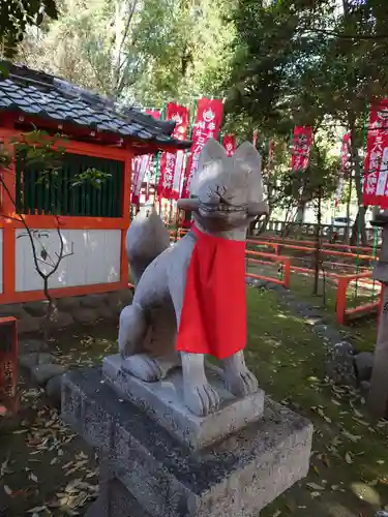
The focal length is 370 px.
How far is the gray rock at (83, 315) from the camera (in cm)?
625.0
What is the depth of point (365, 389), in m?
4.633
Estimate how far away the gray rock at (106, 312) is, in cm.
653.1
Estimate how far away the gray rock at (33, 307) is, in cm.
583.2
